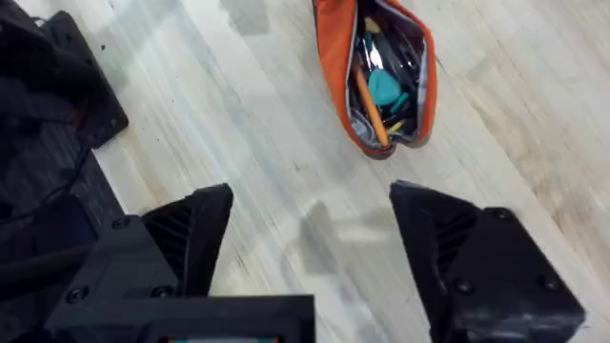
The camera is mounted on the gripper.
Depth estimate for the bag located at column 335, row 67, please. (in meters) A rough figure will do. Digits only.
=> 0.36
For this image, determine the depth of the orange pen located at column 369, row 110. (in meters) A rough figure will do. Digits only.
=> 0.37
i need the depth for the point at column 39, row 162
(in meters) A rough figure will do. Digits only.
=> 1.57
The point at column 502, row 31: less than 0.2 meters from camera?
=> Nope.
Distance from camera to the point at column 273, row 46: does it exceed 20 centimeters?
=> Yep.
